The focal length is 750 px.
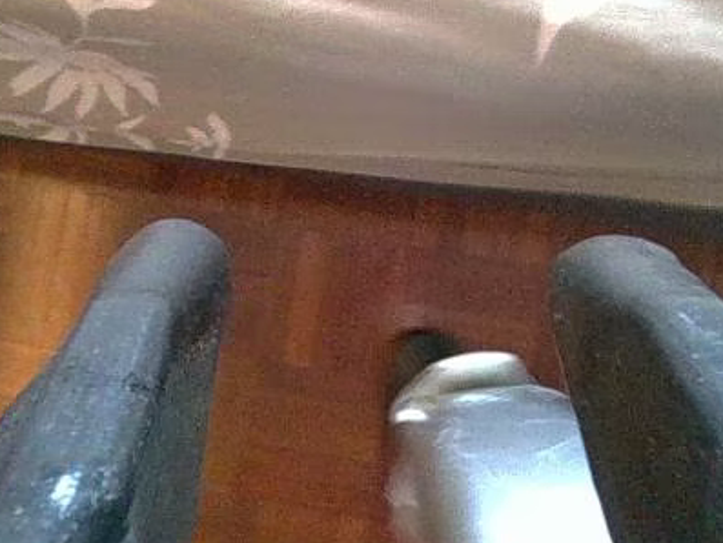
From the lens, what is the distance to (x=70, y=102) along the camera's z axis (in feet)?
1.355

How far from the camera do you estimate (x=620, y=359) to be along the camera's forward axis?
8.4 cm

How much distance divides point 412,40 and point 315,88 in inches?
2.52

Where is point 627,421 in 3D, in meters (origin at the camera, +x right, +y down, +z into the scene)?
(0.029, 0.016, 0.082)

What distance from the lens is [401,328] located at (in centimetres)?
69.8

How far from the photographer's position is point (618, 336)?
0.276 ft

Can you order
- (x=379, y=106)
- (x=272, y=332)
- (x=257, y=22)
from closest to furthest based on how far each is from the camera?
(x=257, y=22), (x=379, y=106), (x=272, y=332)

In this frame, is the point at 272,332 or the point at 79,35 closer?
the point at 79,35

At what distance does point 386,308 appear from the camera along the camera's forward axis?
69.7cm

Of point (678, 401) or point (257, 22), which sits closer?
point (678, 401)

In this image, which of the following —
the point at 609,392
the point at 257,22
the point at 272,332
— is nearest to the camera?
the point at 609,392

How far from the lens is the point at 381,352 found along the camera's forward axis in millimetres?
698

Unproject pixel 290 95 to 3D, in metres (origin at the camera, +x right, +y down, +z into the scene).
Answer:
(-0.036, -0.087, 0.358)

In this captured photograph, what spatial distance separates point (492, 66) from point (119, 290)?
0.255 m

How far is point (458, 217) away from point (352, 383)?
18.4 cm

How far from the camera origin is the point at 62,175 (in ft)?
2.319

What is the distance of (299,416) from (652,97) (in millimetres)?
484

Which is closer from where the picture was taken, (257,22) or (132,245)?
(132,245)

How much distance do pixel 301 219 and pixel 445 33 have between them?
419mm

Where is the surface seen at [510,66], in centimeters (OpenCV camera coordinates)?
(6.1, -8.5, 30.2)

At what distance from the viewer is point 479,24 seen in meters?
0.286

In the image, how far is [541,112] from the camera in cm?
32.9

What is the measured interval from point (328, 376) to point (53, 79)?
397mm
